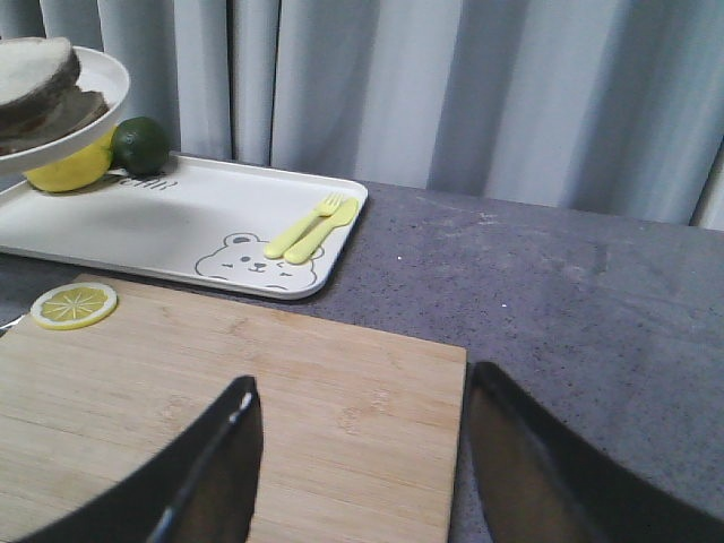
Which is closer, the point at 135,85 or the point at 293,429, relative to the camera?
the point at 293,429

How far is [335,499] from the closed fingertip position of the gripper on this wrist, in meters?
0.208

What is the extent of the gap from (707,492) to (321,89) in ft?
1.940

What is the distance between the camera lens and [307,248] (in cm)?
55.6

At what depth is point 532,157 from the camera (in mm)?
716

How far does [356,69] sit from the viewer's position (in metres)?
0.722

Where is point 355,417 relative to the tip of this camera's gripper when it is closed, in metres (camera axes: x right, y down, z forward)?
(-0.005, 0.068, 0.235)

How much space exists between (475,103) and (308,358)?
442 millimetres

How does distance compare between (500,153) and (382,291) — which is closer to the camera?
(382,291)

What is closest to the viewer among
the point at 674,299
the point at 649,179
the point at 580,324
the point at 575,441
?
the point at 575,441

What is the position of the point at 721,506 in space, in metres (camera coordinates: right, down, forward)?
(0.215, 0.147, 0.332)

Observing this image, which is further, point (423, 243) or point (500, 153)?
point (500, 153)

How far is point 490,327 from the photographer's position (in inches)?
18.67

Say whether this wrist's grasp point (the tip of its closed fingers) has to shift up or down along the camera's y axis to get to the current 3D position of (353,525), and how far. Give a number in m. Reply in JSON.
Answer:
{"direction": "down", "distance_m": 0.105}

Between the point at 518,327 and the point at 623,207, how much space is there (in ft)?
1.157

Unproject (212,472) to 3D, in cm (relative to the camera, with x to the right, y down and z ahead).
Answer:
(-2.1, 3.0, 7.9)

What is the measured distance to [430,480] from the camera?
1.034 ft

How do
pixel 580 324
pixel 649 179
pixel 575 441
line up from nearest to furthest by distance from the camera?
1. pixel 575 441
2. pixel 580 324
3. pixel 649 179

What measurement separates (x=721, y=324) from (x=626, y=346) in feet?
0.355

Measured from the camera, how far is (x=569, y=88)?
659mm

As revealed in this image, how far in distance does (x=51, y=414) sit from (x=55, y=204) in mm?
339

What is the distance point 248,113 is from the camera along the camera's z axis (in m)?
0.742

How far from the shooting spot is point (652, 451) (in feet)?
1.200

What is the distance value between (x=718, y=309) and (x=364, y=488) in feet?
1.309

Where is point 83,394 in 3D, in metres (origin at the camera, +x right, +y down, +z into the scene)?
(-0.175, 0.086, 0.358)

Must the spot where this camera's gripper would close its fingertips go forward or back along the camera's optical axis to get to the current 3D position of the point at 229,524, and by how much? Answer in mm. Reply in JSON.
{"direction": "back", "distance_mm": 31}

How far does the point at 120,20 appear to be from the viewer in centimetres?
72.1
